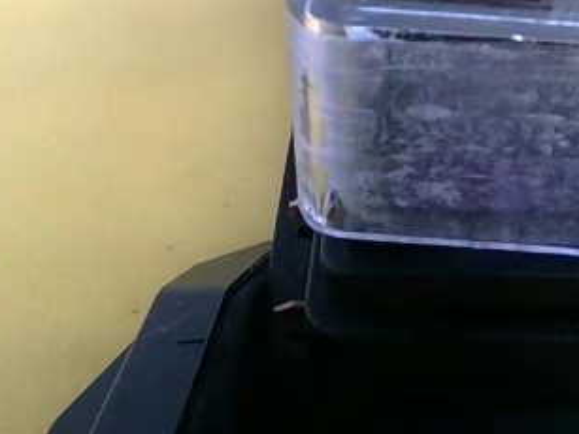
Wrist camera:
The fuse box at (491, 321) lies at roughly 6.8 cm from the camera.
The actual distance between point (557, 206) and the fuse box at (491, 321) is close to 1.4 cm.
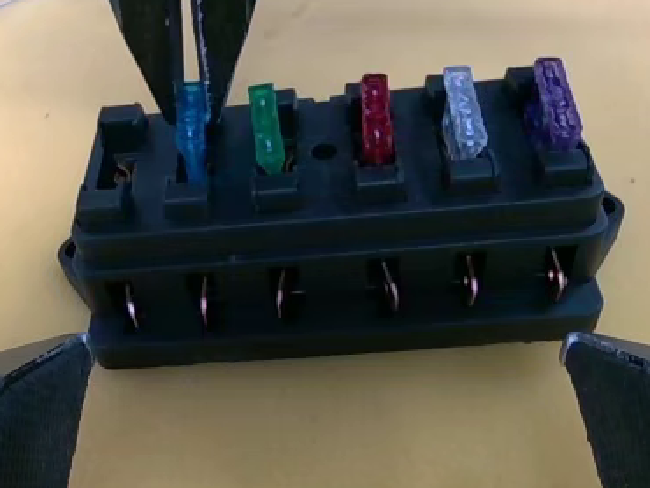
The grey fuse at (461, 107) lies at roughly 12.5 cm from the camera.
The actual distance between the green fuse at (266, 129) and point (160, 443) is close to 5.9 cm.
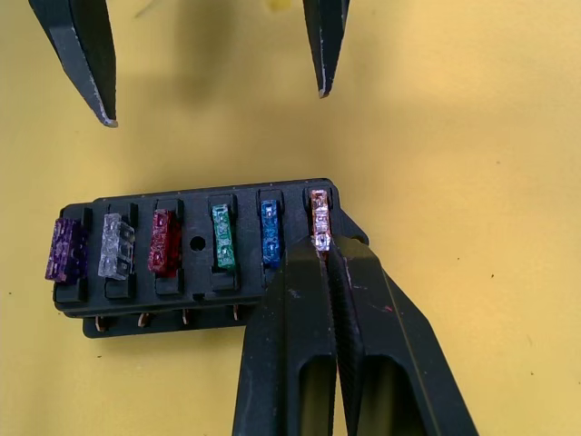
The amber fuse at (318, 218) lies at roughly 10.5 cm from the camera.
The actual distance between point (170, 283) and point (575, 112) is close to 16.9 cm.
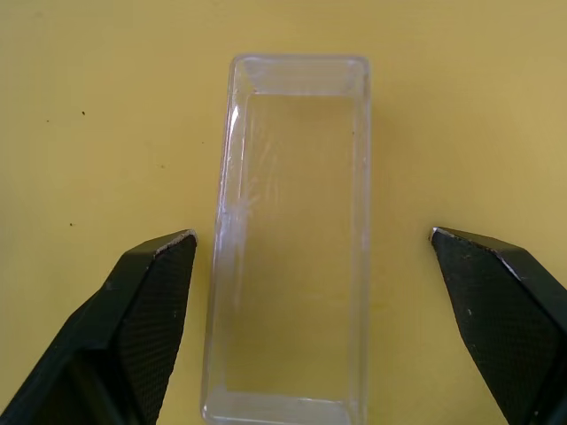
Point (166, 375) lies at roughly 7.6 cm from the camera.
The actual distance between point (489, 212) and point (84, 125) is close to 13.0 cm.
